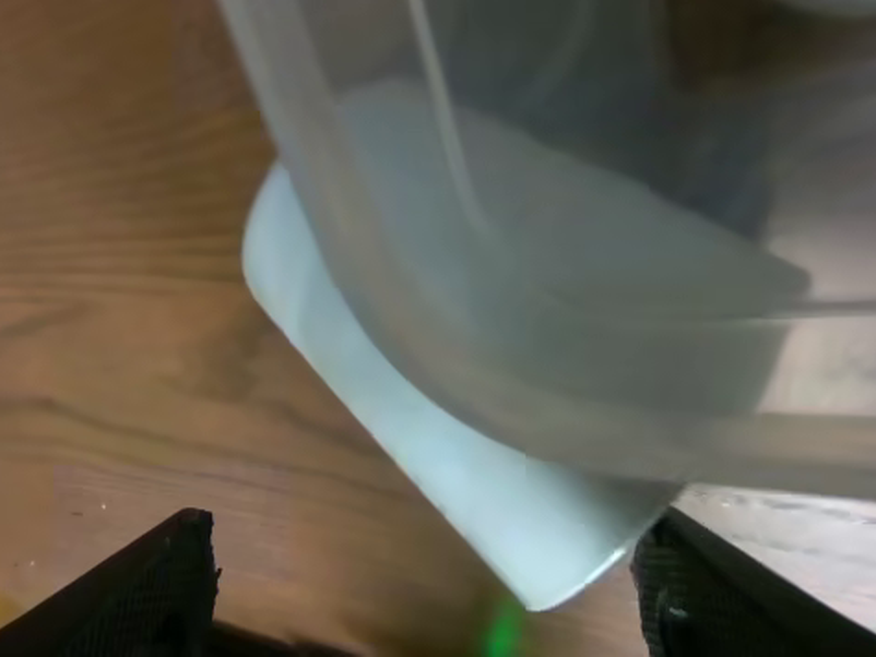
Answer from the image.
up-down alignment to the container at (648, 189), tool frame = Up: 4 centimeters
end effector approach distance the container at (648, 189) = 6 centimeters
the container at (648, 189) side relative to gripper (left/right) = Right
